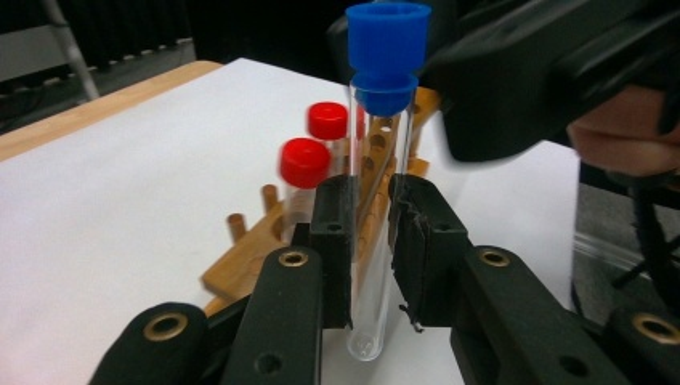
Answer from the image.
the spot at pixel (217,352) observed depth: 2.6 inches
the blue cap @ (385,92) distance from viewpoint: 2.4 inches
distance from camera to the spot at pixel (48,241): 10.5 inches
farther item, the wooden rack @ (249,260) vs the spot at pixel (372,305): The wooden rack @ (249,260)
